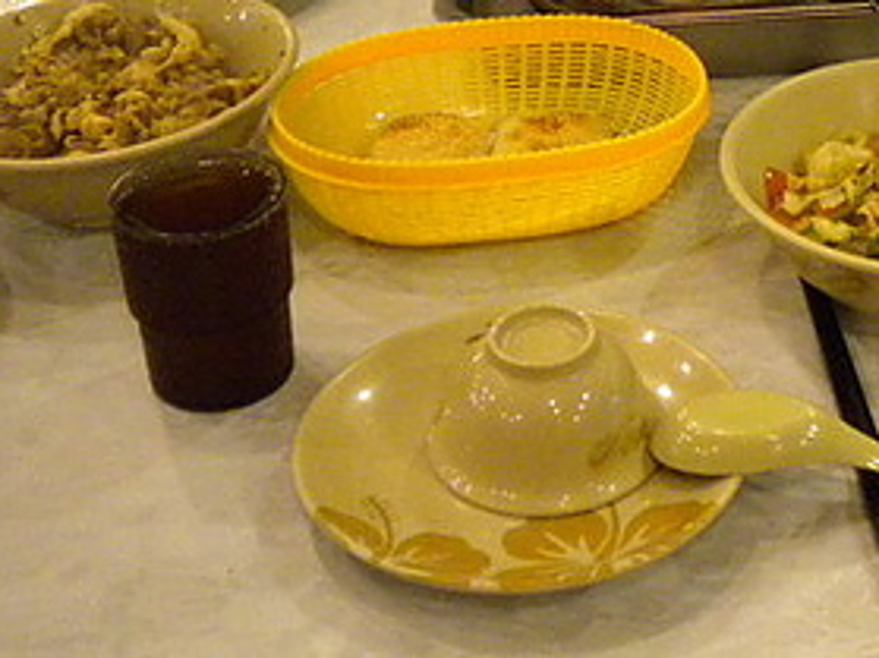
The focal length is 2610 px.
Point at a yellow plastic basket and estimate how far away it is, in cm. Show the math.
Position in the image: (493, 83)
Endpoints: (272, 146), (710, 105)
Apparent span = sqrt((710 - 272)^2 + (146 - 105)^2) = 440 px
Real span: about 20.8 cm
Distance = focal length * real span / apparent span = 2610 * 20.8 / 440 = 123.4 cm
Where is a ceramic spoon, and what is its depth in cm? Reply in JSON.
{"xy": [792, 445], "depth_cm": 102.2}
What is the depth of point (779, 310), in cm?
115.9
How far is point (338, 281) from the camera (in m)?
1.173
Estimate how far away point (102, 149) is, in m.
1.186
